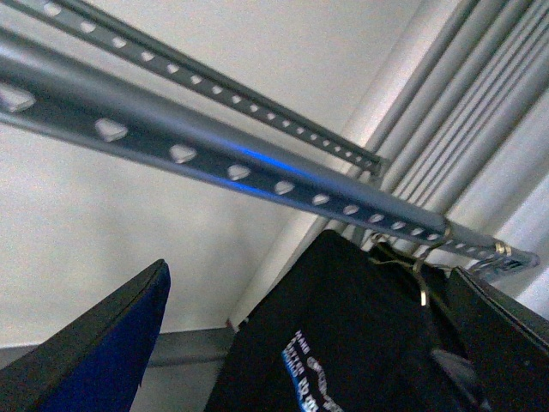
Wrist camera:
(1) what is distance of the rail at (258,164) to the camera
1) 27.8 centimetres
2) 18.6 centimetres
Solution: 1
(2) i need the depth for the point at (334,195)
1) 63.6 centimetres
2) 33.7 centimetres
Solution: 2
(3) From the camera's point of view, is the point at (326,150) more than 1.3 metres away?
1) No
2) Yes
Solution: 1
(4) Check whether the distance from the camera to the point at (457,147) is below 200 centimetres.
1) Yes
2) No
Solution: 1
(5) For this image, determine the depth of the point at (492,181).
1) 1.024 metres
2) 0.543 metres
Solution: 1
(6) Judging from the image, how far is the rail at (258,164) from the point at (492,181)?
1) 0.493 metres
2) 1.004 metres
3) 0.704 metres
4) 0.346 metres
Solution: 2
